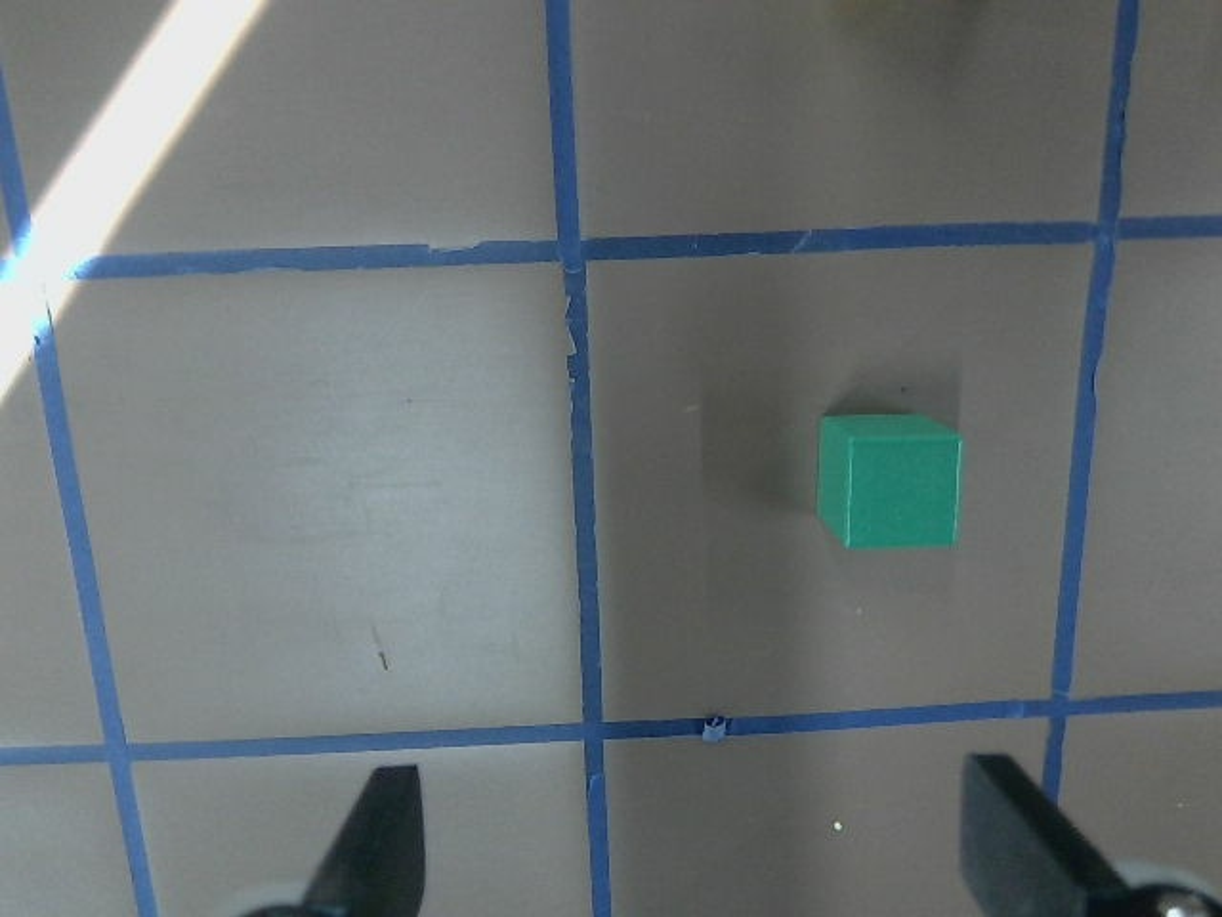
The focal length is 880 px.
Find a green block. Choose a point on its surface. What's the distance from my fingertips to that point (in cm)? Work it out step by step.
Where the fingertips would meet: pixel (684, 778), depth ≈ 16.0 cm
Green block: pixel (888, 467), depth ≈ 38.4 cm
Ahead = object depth - fingertip depth = 38.4 - 16.0 = 22.4 cm
Right of the fingertips ≈ 10.5 cm
Down from the fingertips ≈ -5.4 cm
Distance = sqrt(ahead^2 + right^2 + down^2) = sqrt(22.4^2 + 10.5^2 + (-5.4)^2) = 25.3 cm
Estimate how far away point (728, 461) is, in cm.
42.5
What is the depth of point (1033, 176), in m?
0.40
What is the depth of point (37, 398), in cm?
40.8
